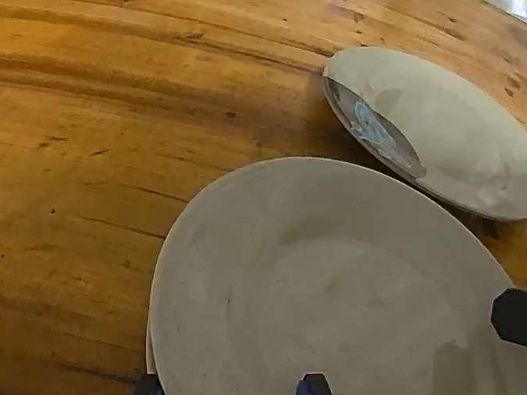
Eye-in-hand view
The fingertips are 0.8 inches off the tabletop.
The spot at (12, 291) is 0.0 inches above the tabletop.
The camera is 5.7 inches above the tabletop.
